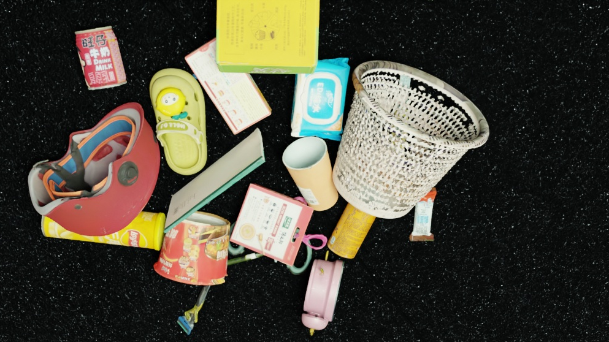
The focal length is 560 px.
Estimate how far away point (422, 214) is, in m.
1.04
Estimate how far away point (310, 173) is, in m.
0.95
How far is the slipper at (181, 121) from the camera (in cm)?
97.3
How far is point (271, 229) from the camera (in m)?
1.00
